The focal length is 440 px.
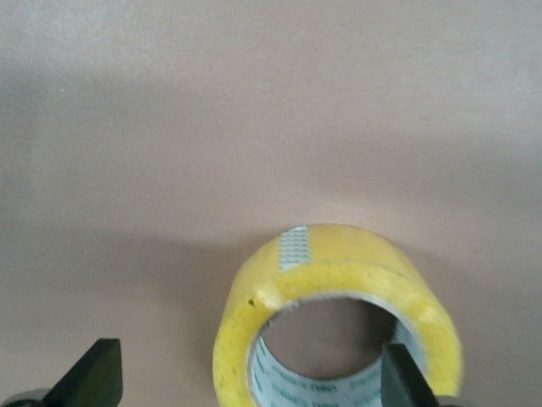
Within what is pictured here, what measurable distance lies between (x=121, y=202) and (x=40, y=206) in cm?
4.3

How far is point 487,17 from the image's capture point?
197 mm

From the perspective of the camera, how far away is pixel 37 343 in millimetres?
251

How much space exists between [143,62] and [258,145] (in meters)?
0.067

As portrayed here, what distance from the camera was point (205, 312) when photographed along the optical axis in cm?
24.1

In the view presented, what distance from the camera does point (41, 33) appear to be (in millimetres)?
209

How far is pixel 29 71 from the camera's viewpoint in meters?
0.213

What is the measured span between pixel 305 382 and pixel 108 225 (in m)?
0.137

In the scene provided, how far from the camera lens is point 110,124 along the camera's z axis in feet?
0.714

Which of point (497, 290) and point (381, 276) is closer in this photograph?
point (381, 276)

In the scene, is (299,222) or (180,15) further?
(299,222)

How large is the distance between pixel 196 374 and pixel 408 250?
0.448 ft

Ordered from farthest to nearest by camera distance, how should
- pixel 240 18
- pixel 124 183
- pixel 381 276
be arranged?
1. pixel 124 183
2. pixel 240 18
3. pixel 381 276

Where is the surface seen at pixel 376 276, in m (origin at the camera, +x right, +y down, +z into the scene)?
(0.043, 0.030, 0.182)

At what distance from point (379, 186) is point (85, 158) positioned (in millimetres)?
147

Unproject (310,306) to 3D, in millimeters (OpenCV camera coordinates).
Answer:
(21, 56, 238)

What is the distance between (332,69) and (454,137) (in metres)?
0.068

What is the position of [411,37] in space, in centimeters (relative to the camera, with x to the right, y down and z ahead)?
(6.4, -7.6, 20.0)

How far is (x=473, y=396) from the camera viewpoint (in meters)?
0.246

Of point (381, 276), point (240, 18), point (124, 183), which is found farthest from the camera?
point (124, 183)

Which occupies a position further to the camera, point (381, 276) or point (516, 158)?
point (516, 158)

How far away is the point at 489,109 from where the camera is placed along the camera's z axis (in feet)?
0.677

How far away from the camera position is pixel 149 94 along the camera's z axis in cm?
21.3
